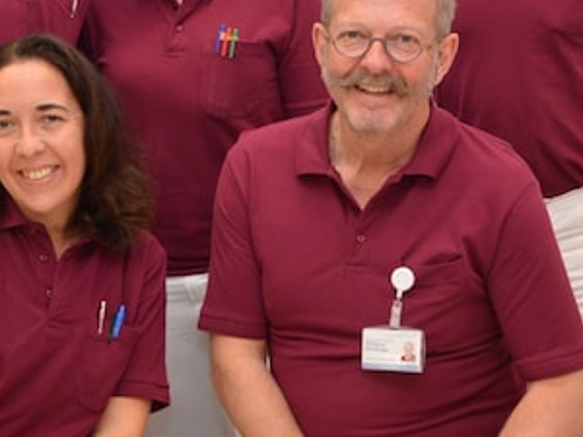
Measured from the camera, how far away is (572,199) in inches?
108

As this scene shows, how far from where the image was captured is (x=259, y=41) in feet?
7.99

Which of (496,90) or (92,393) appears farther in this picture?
(496,90)

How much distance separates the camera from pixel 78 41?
251cm

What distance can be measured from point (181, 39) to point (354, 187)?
518mm

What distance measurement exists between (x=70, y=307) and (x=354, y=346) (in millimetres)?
436

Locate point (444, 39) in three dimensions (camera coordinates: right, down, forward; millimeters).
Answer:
(237, -277, 2061)

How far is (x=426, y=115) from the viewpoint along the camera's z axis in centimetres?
210

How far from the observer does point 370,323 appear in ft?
6.69

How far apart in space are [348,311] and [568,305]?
33 cm

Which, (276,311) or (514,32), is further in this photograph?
(514,32)

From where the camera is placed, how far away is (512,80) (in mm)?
2640

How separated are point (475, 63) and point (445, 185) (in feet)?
2.14

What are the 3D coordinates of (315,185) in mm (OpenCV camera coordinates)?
(38, -52, 2094)

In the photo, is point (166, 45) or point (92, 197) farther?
point (166, 45)

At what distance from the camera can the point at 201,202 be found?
249 centimetres

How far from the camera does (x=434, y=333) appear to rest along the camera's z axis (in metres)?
2.04

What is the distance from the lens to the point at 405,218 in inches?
80.9

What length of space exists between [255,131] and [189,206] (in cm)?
34

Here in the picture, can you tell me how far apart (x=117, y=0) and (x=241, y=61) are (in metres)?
0.28

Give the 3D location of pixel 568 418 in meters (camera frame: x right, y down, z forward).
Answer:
(0.41, 0.30, 1.99)
